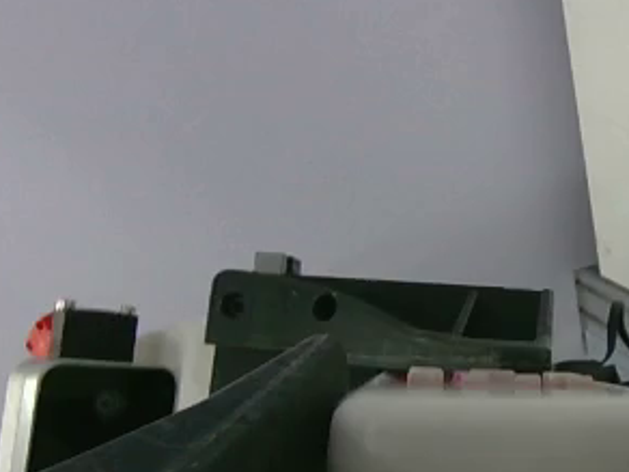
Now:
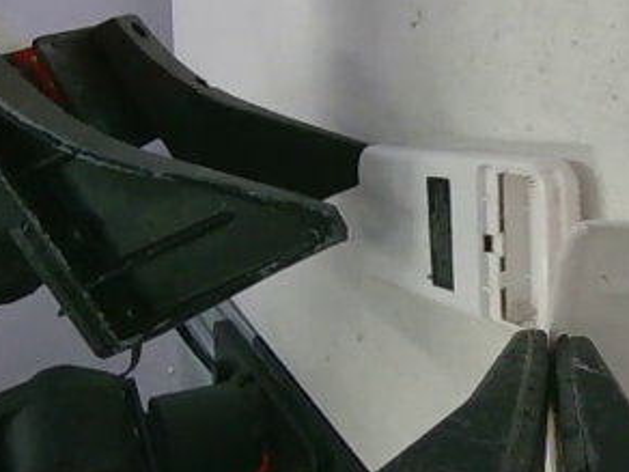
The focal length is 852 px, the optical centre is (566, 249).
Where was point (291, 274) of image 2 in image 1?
out of view
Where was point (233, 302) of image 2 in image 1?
out of view
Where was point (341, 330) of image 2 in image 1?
out of view
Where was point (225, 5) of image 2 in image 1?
out of view
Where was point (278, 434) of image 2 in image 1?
out of view
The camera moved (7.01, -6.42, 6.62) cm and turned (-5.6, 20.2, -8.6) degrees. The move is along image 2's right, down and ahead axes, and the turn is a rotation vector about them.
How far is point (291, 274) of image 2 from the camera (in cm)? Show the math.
In image 1: out of view, so can't triangulate
Depth ≈ 47.1 cm
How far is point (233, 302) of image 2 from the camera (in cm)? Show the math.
In image 1: out of view, so can't triangulate
Depth ≈ 59.6 cm
